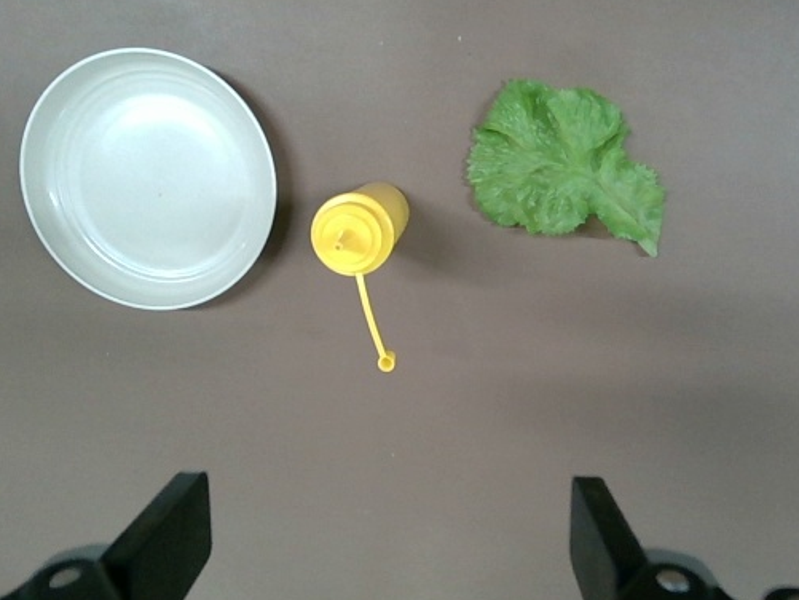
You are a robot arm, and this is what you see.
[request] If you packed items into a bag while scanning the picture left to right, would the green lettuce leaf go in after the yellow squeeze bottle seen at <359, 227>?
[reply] Yes
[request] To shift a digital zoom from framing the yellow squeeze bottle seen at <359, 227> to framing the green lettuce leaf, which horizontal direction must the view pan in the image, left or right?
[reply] Right
